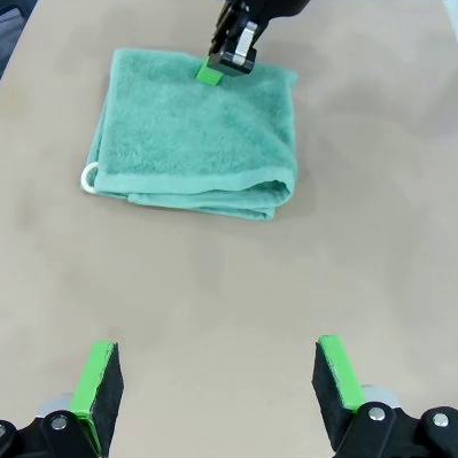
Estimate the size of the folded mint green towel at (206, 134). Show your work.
True size ≈ 19.7 cm
Edge pixels: (99, 120), (295, 146)
Size in pixels = √((295 − 99)² + (146 − 120)²) = 198 px
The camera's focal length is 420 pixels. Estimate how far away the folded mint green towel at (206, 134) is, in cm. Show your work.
Distance from the camera = focal length × true size ÷ size in pixels = 420 × 19.7 ÷ 198 = 41.8 cm
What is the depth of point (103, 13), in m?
0.452
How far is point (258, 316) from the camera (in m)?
0.366
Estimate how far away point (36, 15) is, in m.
0.445
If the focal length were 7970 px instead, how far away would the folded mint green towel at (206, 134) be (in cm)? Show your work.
Distance from the camera = focal length × true size ÷ size in pixels = 7970 × 19.7 ÷ 198 = 793.0 cm
